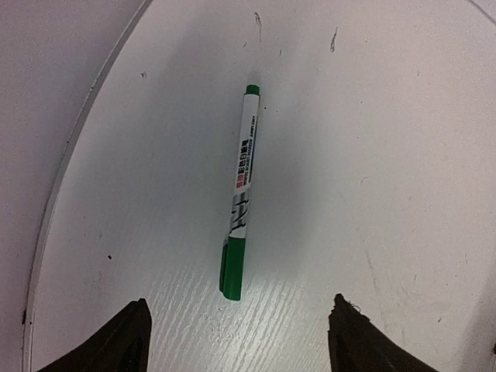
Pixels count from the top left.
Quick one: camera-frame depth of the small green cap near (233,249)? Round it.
16 cm.
